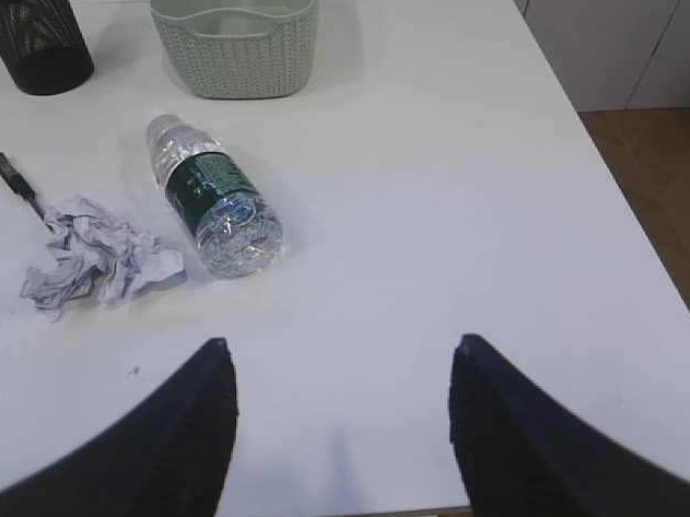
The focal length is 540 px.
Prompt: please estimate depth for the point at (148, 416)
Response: Roughly 8.6 centimeters.

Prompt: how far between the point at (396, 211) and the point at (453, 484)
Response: It's about 21.6 centimeters.

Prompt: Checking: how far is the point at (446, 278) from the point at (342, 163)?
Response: Close to 15.0 centimeters.

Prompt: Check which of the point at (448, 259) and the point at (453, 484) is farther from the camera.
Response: The point at (448, 259) is more distant.

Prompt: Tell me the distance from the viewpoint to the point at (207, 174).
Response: I'd estimate 39.2 centimeters.

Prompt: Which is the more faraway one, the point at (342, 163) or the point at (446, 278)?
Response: The point at (342, 163) is farther.

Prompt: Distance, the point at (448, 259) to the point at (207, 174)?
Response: Somewhere around 19.4 centimeters.

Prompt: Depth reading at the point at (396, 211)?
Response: 45.0 centimeters or so.

